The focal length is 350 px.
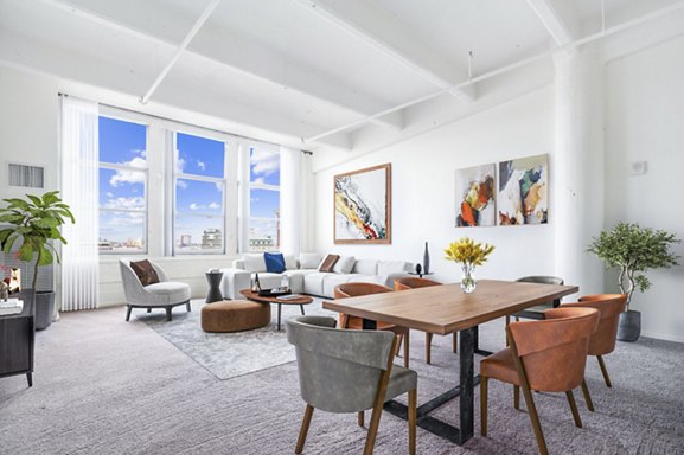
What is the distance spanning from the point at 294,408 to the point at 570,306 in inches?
80.6

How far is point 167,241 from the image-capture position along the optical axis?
702 centimetres

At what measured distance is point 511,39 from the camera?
4.66 m

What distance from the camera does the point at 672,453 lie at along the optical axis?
6.28 ft

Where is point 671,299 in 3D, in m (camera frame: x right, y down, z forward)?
(3.85, 0.84, 4.13)

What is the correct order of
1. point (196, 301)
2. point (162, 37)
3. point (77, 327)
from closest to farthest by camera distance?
1. point (162, 37)
2. point (77, 327)
3. point (196, 301)

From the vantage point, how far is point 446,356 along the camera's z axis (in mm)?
3480

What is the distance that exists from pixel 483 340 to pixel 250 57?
15.0 feet

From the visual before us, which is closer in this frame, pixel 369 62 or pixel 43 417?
pixel 43 417

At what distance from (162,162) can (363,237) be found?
439 centimetres

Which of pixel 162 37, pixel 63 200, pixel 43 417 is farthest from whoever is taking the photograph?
pixel 63 200

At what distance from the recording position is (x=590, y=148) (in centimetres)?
445

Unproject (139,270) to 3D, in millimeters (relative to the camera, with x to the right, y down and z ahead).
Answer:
(-3083, 659, 5328)

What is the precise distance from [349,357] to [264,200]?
7.46 m

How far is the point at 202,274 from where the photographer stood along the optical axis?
7336 millimetres

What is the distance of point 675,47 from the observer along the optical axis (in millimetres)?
4122

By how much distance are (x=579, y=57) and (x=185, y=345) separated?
232 inches

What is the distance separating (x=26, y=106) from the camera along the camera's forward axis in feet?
17.0

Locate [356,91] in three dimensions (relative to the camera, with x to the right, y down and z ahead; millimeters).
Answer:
(246, -2357, 6107)

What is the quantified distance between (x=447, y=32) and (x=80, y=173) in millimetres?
6086

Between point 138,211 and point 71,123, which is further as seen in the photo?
point 138,211

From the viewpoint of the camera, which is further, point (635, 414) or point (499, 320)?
point (499, 320)

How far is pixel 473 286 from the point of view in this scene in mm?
2816
